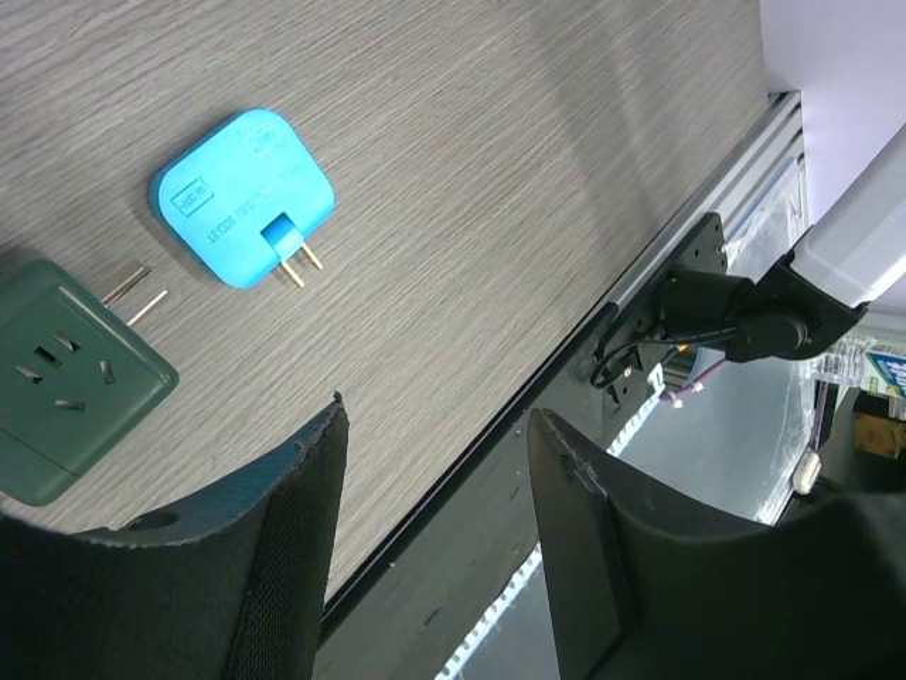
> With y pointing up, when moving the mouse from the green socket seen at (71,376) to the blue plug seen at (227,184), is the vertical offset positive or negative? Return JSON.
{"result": "positive"}
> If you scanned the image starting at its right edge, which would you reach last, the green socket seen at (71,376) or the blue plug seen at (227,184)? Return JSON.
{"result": "the green socket"}
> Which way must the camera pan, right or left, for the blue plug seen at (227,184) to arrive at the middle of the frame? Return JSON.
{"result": "left"}
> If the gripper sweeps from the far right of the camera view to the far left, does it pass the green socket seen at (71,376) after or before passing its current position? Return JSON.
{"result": "after"}
